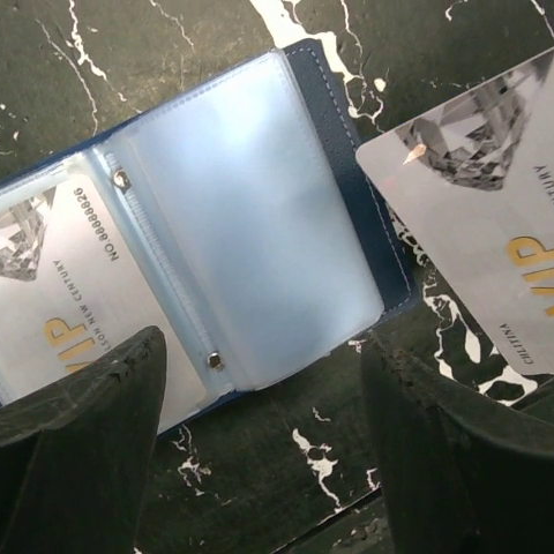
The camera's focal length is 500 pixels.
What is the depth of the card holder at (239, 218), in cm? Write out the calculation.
True span ≈ 9.6 cm
Edge pixels: (90, 140), (216, 402)
Apparent span = √((216 - 90)² + (402 - 140)²) = 291 px
Distance = focal length × true span / apparent span = 500 × 9.6 / 291 = 16.5 cm
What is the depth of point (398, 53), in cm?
17.5
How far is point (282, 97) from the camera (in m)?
0.156
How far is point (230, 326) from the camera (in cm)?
16.7
